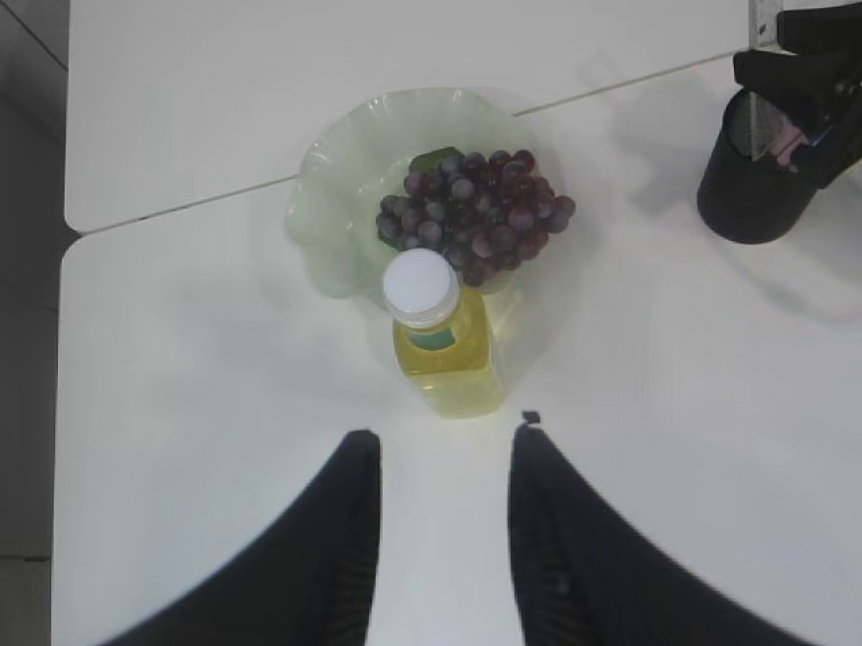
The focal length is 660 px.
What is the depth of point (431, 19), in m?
0.699
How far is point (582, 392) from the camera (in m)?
0.515
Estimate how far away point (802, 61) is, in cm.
37.5
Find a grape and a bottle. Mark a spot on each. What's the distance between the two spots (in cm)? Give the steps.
Grape: pixel (462, 189), depth ≈ 51.4 cm
Bottle: pixel (441, 329), depth ≈ 37.2 cm
Gap in the image plane ≈ 10.5 cm
Depth gap = 51.4 − 37.2 = 14.2 cm
Total distance = √(gap in the image plane² + depth gap²) = √(10.5² + 14.2²) = 17.7 cm
